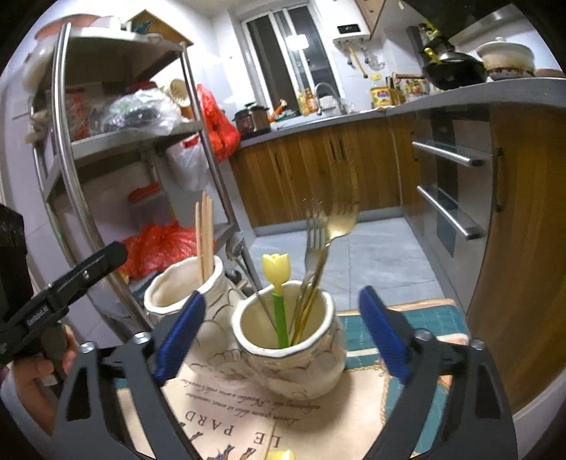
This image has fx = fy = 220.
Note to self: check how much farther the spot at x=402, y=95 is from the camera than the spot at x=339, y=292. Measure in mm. 267 millimeters more distance.
